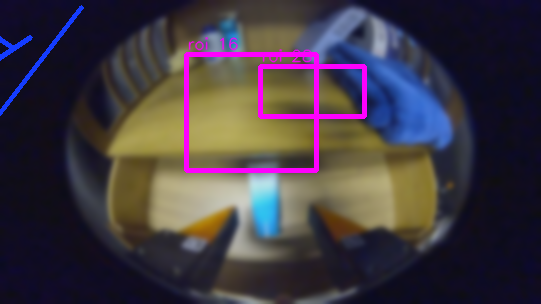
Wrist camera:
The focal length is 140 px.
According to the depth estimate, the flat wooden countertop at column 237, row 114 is 11.9 cm from the camera.
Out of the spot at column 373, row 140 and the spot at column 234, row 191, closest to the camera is the spot at column 373, row 140.
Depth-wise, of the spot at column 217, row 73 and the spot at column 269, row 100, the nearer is the spot at column 269, row 100.
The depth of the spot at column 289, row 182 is 20.7 cm.
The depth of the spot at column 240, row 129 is 10.9 cm.
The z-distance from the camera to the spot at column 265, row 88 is 14.2 cm.
